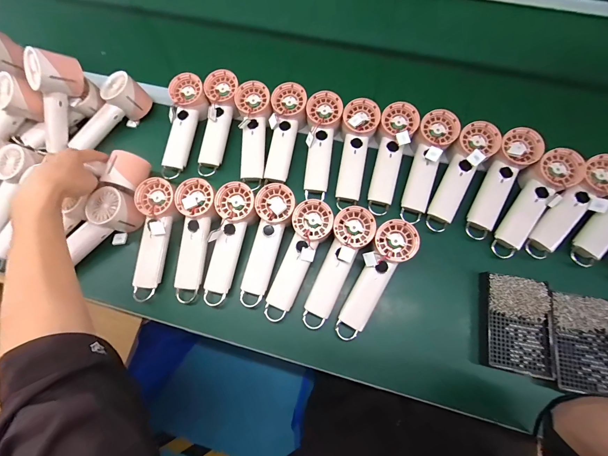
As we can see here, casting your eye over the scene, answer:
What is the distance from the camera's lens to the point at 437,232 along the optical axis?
18.39 inches

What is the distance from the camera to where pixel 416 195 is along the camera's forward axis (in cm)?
47.3

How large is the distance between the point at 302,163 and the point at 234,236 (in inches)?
7.01

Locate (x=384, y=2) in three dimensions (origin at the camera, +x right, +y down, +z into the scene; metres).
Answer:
(0.204, -0.574, 0.705)

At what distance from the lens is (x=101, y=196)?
1.463ft

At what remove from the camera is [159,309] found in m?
0.443

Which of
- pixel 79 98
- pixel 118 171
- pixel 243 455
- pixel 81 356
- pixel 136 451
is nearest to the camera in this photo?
pixel 136 451

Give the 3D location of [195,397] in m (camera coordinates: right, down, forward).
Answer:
(-0.403, 0.629, 1.030)

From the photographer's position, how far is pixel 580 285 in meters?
0.442

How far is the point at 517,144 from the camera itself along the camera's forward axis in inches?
17.72

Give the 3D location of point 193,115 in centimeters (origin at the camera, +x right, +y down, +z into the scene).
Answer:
(-20.5, -20.9, 51.5)

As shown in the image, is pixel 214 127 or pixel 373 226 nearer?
pixel 373 226

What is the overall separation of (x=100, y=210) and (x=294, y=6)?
0.785 m

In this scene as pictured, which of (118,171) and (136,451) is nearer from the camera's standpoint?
(136,451)

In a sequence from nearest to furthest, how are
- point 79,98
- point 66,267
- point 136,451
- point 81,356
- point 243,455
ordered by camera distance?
point 136,451
point 81,356
point 66,267
point 79,98
point 243,455

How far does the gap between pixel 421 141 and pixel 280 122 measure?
0.809 ft

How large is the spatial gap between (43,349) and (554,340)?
63.4cm

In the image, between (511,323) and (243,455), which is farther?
(243,455)

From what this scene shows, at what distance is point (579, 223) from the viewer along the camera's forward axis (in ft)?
1.449

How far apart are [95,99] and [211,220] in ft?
1.104

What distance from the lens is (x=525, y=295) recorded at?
0.413 metres

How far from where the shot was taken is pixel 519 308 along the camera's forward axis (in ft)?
1.354

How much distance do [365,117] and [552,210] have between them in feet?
1.099
